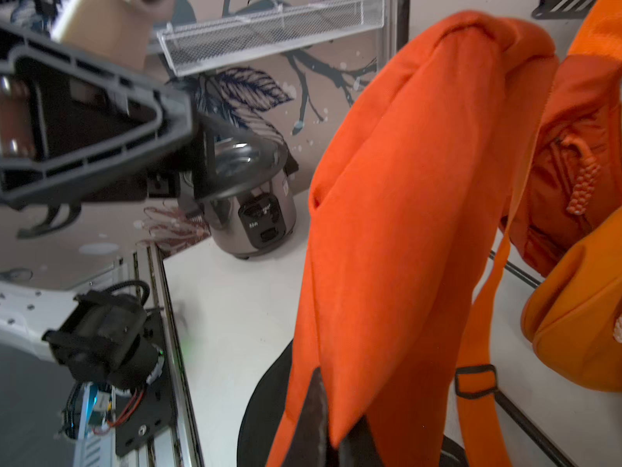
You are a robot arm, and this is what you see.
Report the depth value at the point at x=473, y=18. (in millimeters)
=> around 69 mm
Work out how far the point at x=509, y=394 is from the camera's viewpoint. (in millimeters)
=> around 314 mm
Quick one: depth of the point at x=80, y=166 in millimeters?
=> around 115 mm
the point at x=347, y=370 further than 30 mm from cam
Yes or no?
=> yes
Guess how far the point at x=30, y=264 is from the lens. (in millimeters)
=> around 573 mm
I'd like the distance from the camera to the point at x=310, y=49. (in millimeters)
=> around 631 mm
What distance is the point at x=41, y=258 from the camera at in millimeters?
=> around 576 mm
